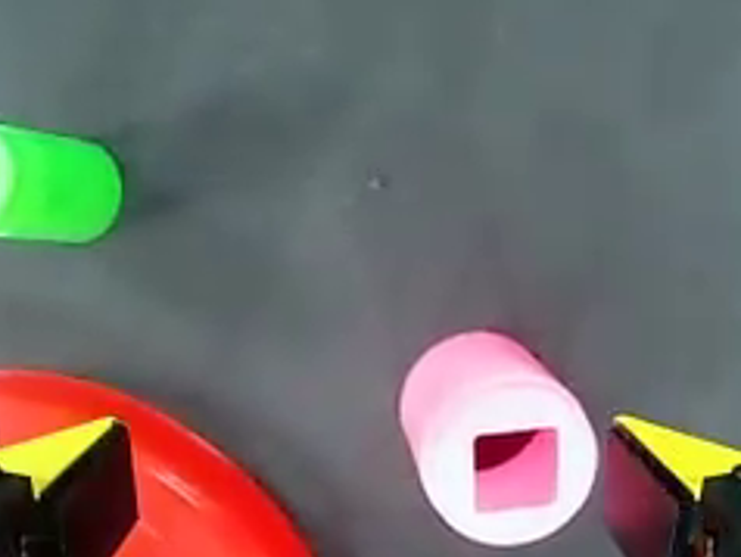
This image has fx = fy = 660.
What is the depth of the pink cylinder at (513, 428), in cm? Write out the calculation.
Physical size: about 3.2 cm
Endpoints: (420, 475), (574, 398)
Apparent size = sqrt((574 - 420)^2 + (475 - 398)^2) = 172 px
Depth = focal length * physical size / apparent size = 660 * 3.2 / 172 = 12.3 cm
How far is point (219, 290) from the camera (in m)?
0.169
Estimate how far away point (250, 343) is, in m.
0.168
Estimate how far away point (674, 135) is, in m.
0.172
